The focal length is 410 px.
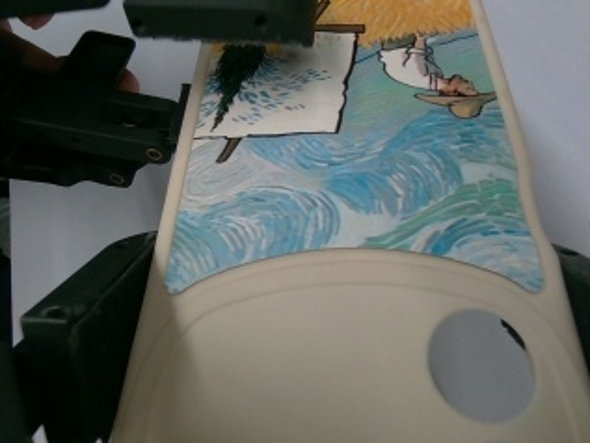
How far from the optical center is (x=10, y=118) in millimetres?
122

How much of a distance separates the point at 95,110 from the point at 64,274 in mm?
125

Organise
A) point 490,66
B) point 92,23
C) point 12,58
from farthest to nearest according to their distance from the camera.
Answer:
point 92,23 → point 12,58 → point 490,66

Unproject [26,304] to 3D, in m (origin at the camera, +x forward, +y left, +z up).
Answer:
(0.212, 0.141, -0.044)

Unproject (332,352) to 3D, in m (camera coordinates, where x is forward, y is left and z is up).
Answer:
(0.065, -0.006, -0.021)

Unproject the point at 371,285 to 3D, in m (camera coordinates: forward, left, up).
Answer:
(0.067, -0.013, -0.011)

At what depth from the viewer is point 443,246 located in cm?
6.7

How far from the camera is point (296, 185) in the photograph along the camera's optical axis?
77 mm

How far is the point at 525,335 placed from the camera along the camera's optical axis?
63mm

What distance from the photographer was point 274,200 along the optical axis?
7.6 centimetres

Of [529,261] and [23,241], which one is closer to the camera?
[529,261]

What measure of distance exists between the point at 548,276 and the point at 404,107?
1.59 inches

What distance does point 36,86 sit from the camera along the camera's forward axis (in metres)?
0.128

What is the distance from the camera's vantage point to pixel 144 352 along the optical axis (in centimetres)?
6.8

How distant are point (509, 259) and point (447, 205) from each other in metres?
0.013

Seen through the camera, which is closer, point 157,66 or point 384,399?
point 384,399

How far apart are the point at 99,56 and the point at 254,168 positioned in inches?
3.85

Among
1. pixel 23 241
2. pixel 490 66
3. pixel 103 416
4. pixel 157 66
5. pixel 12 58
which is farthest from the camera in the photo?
pixel 157 66

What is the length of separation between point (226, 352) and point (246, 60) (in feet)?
0.216

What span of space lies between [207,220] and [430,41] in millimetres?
62

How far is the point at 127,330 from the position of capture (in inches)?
2.68

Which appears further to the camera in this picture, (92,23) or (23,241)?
(92,23)

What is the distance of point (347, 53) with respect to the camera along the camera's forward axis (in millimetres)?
91
